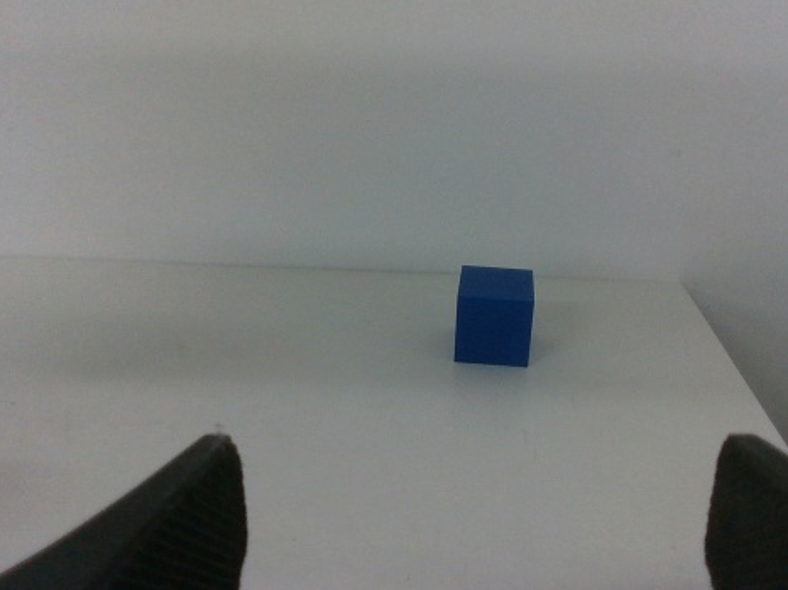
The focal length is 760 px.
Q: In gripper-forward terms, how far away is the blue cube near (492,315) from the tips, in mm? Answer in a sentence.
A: The fingertips would come level with the blue cube near (492,315) after a forward move of 362 mm.
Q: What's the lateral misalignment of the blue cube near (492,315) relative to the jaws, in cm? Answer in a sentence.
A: Lining my fingers up with the blue cube near (492,315) takes a sideways move of 3.0 cm to the right.
